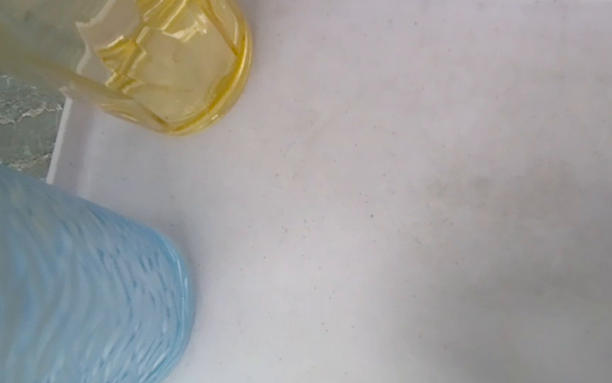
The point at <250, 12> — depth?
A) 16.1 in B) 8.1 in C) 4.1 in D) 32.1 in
B
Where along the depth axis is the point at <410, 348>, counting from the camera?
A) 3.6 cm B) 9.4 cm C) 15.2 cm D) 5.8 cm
C
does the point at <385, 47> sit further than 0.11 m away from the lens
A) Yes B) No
A
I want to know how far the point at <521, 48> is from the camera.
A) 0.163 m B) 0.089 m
A
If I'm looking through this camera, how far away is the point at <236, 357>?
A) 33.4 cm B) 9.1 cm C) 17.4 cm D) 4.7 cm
C
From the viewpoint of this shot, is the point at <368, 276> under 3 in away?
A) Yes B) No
B
